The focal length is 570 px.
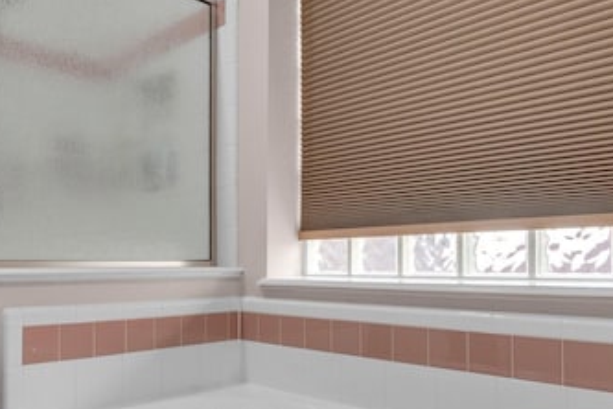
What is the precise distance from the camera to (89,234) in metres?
1.66

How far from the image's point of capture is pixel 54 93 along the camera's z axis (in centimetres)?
163

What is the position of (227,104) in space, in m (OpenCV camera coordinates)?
(-0.30, -0.36, 2.11)

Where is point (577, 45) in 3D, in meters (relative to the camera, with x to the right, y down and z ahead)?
(0.63, -0.37, 1.53)

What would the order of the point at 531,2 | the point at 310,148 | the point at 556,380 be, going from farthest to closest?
the point at 310,148, the point at 531,2, the point at 556,380

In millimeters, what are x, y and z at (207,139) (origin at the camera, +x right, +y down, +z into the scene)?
(-372, -235, 2113)

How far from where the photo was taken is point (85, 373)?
149 centimetres

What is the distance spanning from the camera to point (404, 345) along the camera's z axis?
157 cm

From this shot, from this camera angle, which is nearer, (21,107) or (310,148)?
(21,107)

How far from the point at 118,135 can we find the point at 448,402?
4.07 ft

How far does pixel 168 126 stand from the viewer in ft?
6.50

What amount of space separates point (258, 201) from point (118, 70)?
623 mm

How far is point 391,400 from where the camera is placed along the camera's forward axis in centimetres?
158

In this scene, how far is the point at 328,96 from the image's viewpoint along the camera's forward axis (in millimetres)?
2009

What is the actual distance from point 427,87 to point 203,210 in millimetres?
851

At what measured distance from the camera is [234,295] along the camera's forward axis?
6.51 feet

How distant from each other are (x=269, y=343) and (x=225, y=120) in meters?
0.82

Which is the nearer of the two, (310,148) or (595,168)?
(595,168)

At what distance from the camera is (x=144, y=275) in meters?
1.69

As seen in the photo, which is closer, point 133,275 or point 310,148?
point 133,275

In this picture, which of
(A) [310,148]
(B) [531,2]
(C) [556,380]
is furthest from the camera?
(A) [310,148]

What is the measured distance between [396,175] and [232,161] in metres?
0.60

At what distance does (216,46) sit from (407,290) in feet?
3.83
